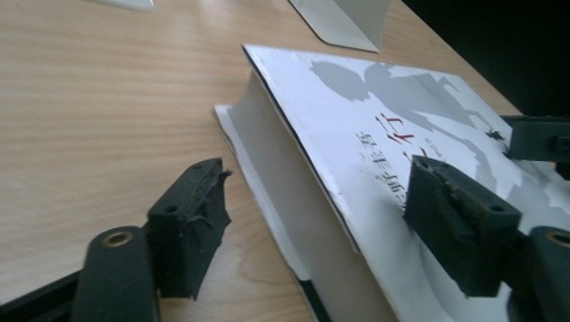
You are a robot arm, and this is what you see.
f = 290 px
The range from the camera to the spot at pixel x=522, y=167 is 19 centimeters.
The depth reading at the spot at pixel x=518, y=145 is 18 centimeters.
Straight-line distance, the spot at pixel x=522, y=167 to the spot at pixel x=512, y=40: 49 centimeters.
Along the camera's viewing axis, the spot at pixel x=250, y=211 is 13 centimeters out.
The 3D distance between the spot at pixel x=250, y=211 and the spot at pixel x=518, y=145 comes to 17 centimeters.
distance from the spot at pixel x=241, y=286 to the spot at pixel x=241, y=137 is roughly 7 centimeters
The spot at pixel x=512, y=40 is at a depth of 54 centimeters.
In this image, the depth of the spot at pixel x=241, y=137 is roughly 15 centimeters.
